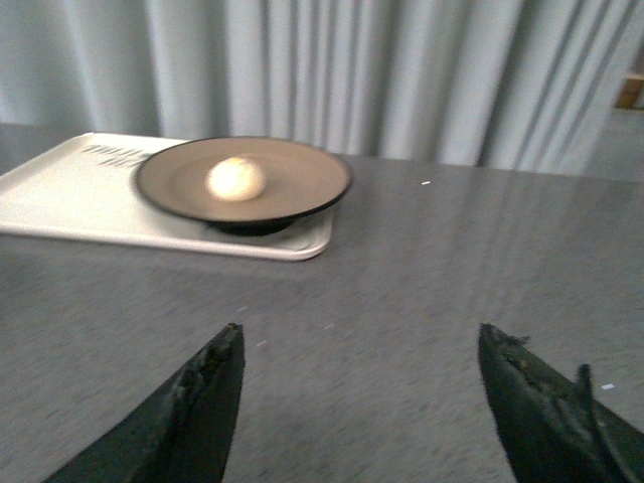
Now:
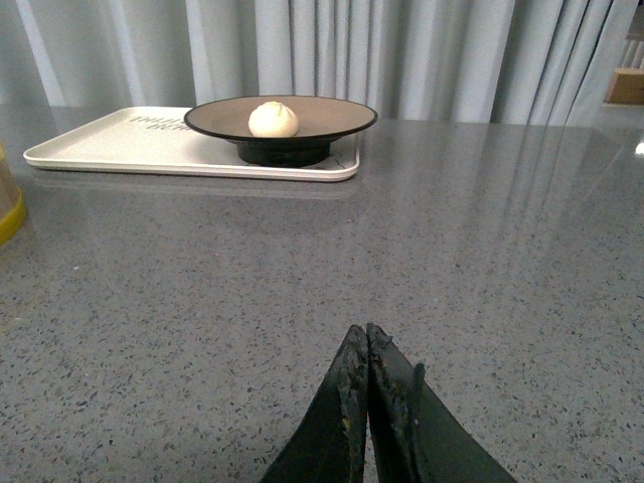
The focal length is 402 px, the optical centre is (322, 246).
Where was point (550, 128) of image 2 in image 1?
[539, 177]
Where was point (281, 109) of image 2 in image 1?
[245, 168]
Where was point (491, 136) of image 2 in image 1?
[476, 187]
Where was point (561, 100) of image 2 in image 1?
[551, 147]
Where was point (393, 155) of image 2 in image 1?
[369, 216]
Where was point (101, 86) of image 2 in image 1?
[57, 101]
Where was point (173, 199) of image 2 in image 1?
[113, 285]
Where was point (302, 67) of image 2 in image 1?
[277, 98]
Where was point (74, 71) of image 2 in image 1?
[26, 86]
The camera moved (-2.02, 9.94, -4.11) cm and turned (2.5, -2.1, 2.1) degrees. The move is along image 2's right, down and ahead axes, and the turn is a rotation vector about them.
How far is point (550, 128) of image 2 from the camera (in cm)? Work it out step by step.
Same point in image 1: (539, 177)
Lens distortion: small
Corrected for the turn = (539, 177) rotated by (-2.5, 2.1, -2.1) degrees = (554, 185)
Disparity in y = 185 − 128 = 57 px
Pixels from centre = 185 − 246 = -61 px
Depth = (focal length × move down − pixels from centre × move ahead) / disparity = (402 × 9.94 − (-61) × (-4.11)) / 57 = (3995.88 − 250.71) / 57 = 3745.17 / 57 = 65.7 cm
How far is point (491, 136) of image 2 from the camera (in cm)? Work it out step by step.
Same point in image 1: (476, 187)
Lens distortion: small
Corrected for the turn = (476, 187) rotated by (-2.5, 2.1, -2.1) degrees = (490, 198)
Disparity in y = 198 − 136 = 62 px
Pixels from centre = 198 − 246 = -48 px
Depth = (focal length × move down − pixels from centre × move ahead) / disparity = (402 × 9.94 − (-48) × (-4.11)) / 62 = (3995.88 − 197.28) / 62 = 3798.6 / 62 = 61.3 cm
